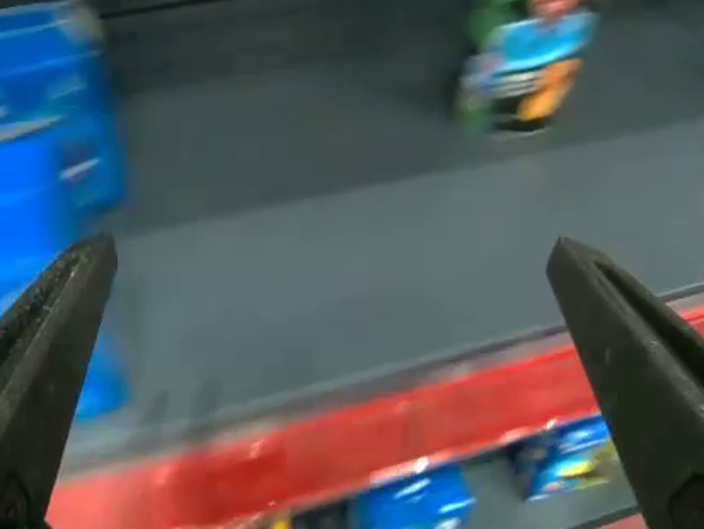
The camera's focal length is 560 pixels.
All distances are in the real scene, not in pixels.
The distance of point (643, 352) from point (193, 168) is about 30.5 centimeters.
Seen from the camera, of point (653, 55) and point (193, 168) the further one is point (653, 55).
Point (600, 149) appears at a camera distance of 38.7 centimeters.
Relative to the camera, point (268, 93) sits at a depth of 41.4 centimeters.
